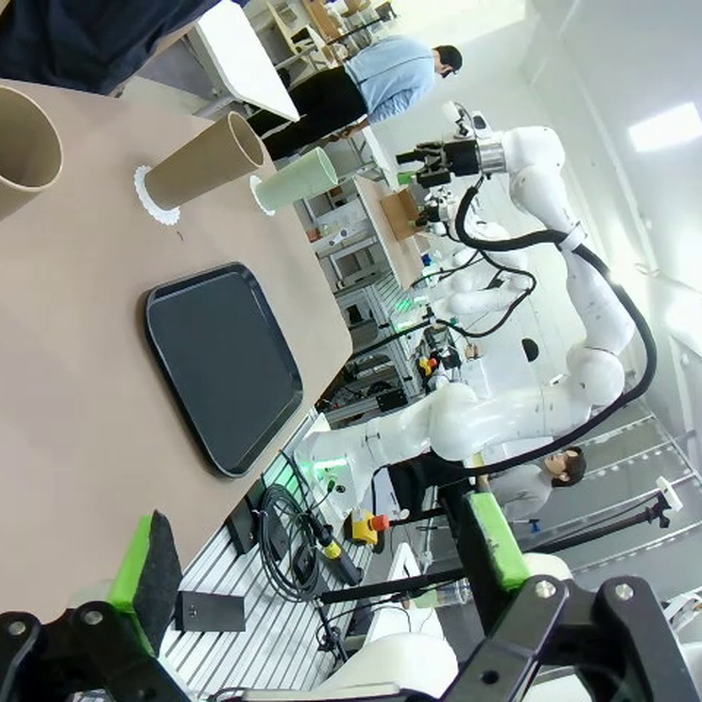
The estimated length of the tan cup near <224, 152> is 16.9 centimetres.
The estimated depth of the tan cup near <224, 152> from the camera is 64.6 centimetres.
